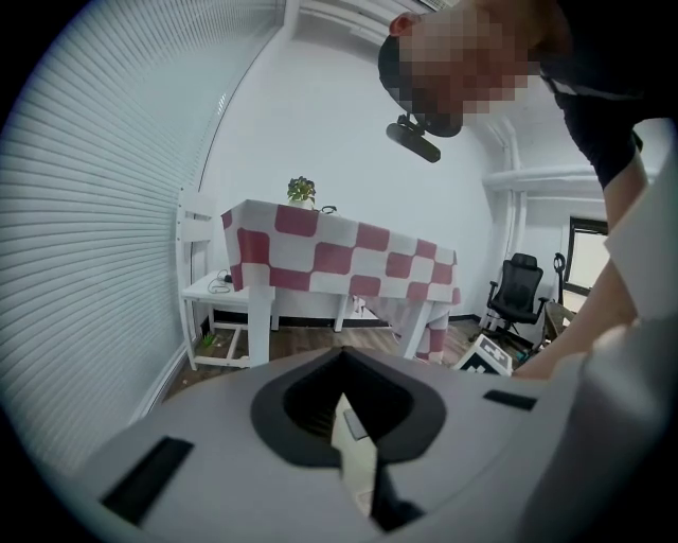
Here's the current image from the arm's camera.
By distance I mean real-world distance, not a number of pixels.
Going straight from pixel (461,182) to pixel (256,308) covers 220 centimeters.
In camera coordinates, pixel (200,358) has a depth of 60 centimeters.
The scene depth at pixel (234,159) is 77 centimeters.
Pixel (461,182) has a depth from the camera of 142 centimeters.
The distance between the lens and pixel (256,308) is 32 centimeters.
